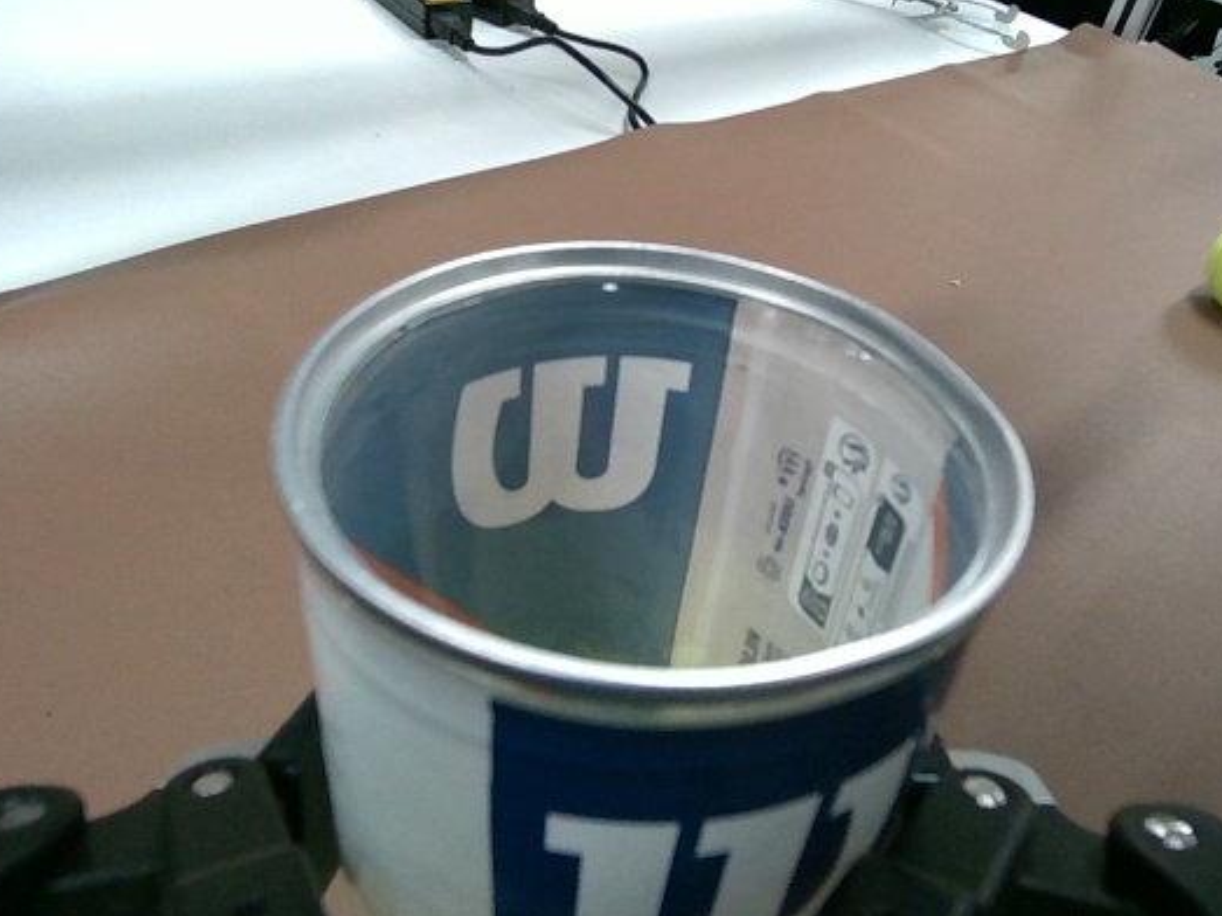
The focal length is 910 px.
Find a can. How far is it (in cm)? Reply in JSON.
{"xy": [662, 526], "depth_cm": 15.7}
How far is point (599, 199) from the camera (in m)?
0.549
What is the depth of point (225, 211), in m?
0.490
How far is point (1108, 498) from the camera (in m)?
0.409
